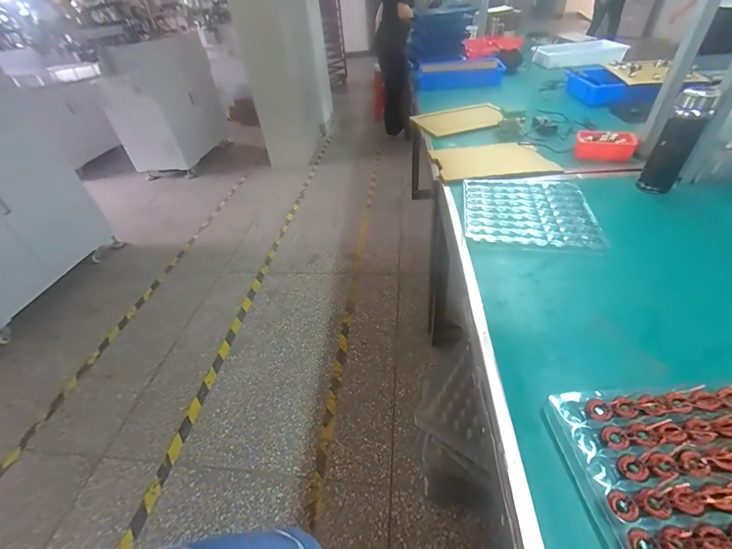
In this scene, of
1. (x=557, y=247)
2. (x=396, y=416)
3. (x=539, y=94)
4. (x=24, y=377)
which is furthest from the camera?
(x=539, y=94)

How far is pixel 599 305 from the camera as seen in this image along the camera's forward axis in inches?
22.76

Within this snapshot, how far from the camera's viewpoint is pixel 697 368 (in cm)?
48.2

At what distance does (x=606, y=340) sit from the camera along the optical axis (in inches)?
20.52

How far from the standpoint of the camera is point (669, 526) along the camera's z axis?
33.6cm

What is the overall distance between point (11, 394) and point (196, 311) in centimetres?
67.9

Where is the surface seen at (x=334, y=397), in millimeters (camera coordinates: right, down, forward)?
(-120, 459, 1246)

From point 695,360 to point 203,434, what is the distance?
132.2cm

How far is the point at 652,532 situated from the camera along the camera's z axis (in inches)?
13.19

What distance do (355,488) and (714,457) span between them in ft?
2.94

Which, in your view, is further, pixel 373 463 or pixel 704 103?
pixel 373 463

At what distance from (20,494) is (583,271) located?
5.558 feet

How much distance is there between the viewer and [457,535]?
2.984 feet

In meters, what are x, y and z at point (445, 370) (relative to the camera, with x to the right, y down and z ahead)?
(0.223, 0.270, 0.939)

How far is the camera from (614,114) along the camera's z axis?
1.25 m

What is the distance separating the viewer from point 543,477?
1.311 feet

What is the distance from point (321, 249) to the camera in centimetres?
198.5

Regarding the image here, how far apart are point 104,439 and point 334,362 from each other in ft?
2.75

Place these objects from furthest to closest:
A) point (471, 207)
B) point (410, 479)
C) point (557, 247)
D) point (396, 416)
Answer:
point (396, 416) > point (410, 479) > point (471, 207) > point (557, 247)

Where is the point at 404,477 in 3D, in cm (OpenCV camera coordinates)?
(11.7, 62.5, 103.1)

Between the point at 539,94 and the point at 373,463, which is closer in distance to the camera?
the point at 373,463
